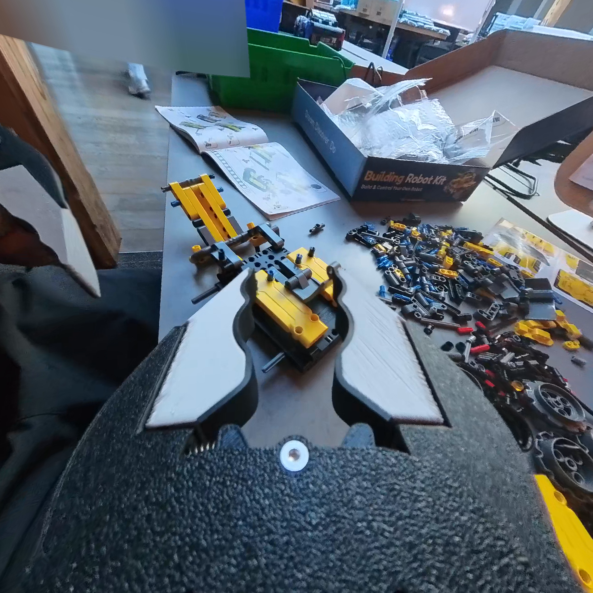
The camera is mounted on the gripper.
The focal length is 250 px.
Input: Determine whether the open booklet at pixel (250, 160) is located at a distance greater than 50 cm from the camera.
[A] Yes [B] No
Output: [B] No
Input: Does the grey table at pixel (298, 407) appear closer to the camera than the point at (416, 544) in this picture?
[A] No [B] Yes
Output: [A] No
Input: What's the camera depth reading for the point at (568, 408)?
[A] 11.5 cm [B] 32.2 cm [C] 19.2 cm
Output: [C] 19.2 cm
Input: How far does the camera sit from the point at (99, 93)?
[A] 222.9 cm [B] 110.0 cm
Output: [A] 222.9 cm
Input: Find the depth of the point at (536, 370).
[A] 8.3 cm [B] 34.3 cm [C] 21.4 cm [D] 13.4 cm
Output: [C] 21.4 cm
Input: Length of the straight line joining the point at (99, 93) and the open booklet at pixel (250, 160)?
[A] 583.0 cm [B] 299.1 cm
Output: [B] 299.1 cm
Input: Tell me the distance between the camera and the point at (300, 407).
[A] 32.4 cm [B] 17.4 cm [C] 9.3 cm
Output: [B] 17.4 cm
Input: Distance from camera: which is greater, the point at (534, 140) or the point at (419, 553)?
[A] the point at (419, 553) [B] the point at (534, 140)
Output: [B] the point at (534, 140)
